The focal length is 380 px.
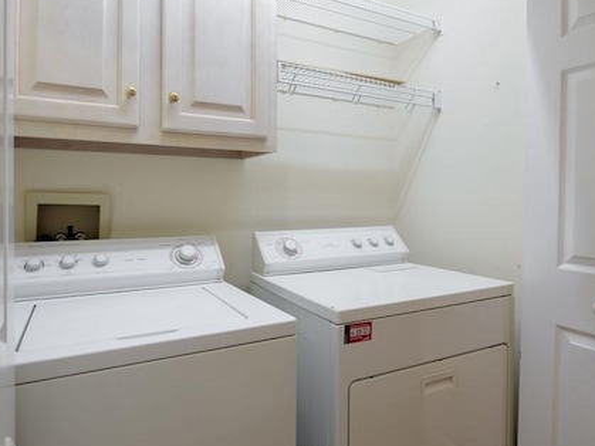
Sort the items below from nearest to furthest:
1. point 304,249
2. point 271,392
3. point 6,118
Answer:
point 6,118, point 271,392, point 304,249

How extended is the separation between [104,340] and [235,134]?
85 cm

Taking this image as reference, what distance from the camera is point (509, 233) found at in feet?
5.83

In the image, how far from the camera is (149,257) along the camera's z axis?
152 centimetres

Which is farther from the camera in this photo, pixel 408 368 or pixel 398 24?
pixel 398 24

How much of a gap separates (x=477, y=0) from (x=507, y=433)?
1.96 meters

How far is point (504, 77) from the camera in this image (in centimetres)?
175

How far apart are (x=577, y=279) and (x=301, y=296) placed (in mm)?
941

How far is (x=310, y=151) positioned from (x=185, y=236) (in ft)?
2.78

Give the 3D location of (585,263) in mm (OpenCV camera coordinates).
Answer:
(967, 132, 1304)

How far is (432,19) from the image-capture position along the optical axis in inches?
80.0

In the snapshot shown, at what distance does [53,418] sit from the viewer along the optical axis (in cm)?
86

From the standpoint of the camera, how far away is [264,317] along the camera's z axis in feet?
3.73

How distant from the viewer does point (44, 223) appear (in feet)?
5.04

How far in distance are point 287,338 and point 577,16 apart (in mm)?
1438

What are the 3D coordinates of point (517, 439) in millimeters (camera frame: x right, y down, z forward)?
(878, 859, 1589)

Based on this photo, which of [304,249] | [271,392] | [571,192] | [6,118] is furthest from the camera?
[304,249]

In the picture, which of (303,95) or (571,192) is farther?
(303,95)

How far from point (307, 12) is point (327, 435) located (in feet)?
6.44

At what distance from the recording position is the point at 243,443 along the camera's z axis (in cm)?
106

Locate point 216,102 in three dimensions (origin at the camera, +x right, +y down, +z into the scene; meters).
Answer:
(-0.31, -0.45, 1.42)

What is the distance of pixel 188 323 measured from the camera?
1080 mm

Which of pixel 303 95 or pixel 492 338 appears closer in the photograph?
pixel 492 338
